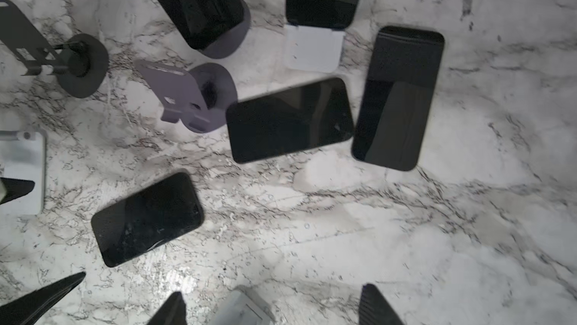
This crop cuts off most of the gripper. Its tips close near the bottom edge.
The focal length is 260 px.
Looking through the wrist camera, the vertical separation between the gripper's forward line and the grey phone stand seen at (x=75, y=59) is 44 millimeters up.
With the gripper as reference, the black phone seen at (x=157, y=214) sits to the left.
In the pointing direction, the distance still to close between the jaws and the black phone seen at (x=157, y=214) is 206 millimeters.
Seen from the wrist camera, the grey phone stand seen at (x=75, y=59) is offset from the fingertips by 252 millimeters left.
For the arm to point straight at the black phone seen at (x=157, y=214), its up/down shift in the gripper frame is 118 millimeters down.
